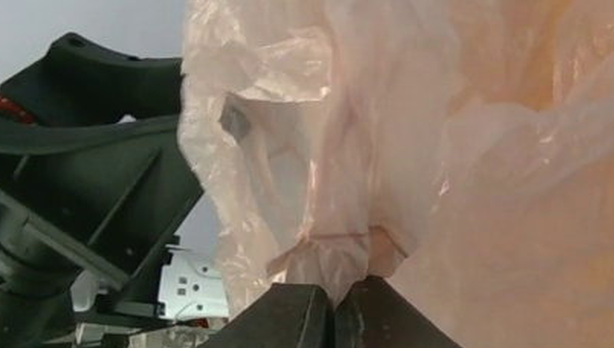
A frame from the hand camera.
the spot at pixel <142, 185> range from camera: 27 centimeters
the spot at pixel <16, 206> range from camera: 27 centimeters
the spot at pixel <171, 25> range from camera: 71 centimeters
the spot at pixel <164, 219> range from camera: 27 centimeters
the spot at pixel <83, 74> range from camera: 34 centimeters
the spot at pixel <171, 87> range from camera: 33 centimeters
